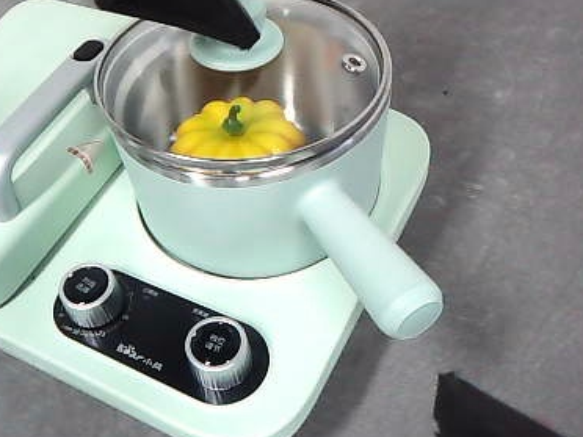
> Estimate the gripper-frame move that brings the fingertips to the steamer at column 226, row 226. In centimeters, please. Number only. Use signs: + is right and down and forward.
[1.8, 5.8, 23.9]
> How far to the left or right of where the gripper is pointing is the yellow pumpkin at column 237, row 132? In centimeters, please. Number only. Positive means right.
2.5
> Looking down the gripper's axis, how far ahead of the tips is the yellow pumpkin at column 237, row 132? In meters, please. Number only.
0.284
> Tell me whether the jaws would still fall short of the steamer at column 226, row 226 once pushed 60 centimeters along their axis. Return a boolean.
false
